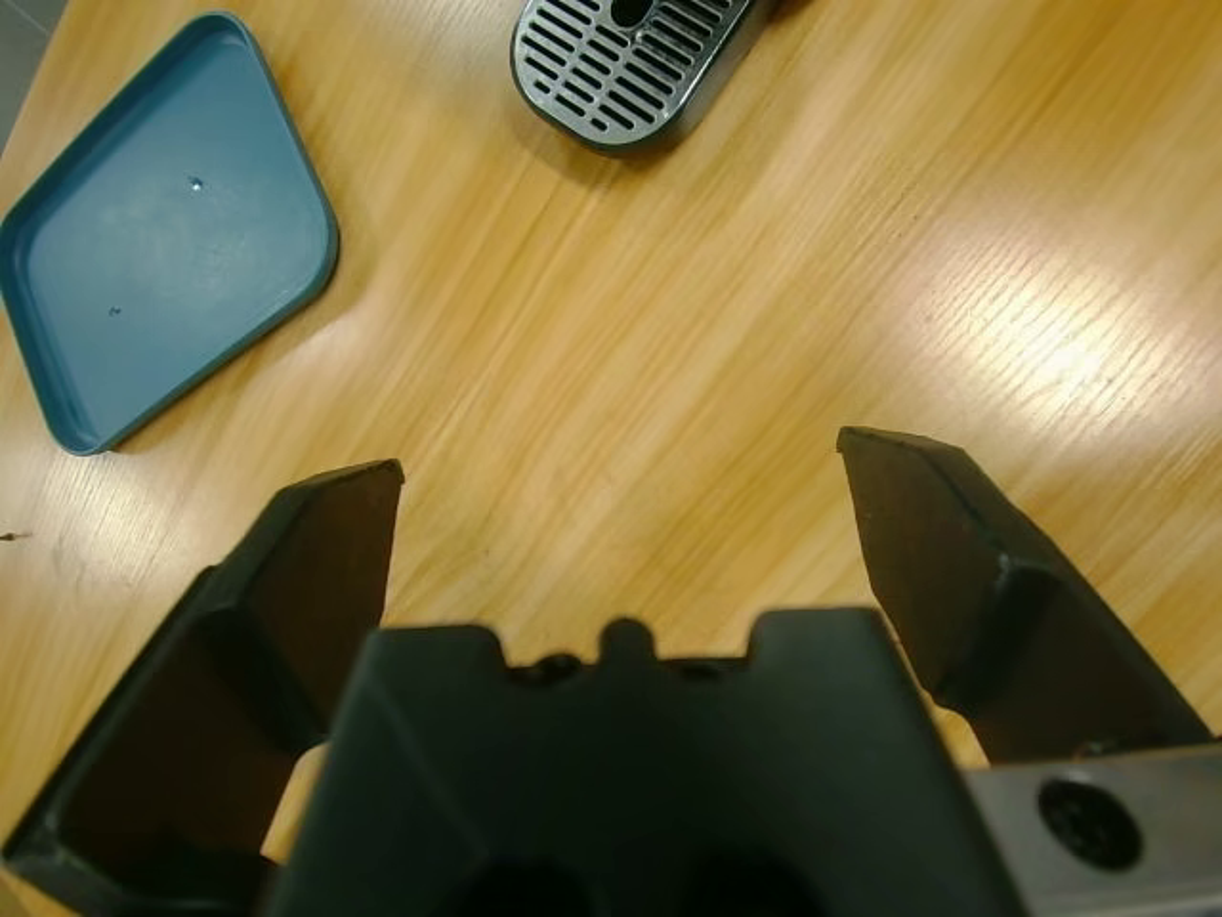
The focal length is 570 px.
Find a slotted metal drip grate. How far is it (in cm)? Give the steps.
Pixel: (621, 67)
Opposite edges: (514, 76), (726, 76)
Span in pixels = 726 - 514 = 212 px
Real span ≈ 8.7 cm
Distance = focal length × real span / span in pixels = 570 × 8.7 / 212 = 23.4 cm
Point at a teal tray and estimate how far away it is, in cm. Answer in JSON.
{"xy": [168, 230], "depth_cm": 31.7}
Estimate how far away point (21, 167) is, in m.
0.350
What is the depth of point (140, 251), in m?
0.324
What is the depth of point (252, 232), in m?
0.302
